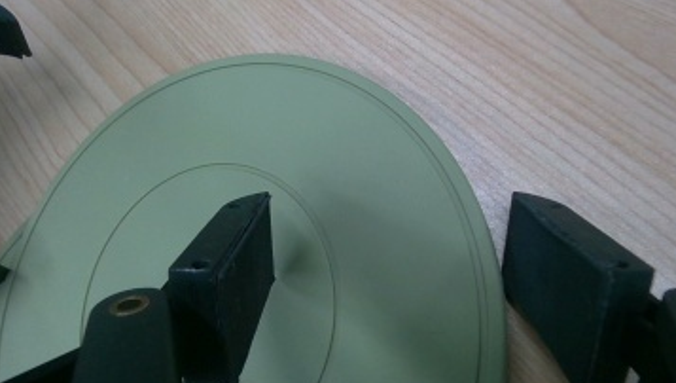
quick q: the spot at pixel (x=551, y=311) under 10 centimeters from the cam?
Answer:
Yes
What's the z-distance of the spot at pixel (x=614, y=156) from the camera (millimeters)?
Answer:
103 millimeters
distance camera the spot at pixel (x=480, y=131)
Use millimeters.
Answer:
117 millimeters
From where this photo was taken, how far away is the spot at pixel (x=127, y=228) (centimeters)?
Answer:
11.9 centimeters
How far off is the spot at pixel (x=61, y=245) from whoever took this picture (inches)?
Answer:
5.5 inches
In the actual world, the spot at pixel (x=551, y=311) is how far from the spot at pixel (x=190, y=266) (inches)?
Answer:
2.5 inches
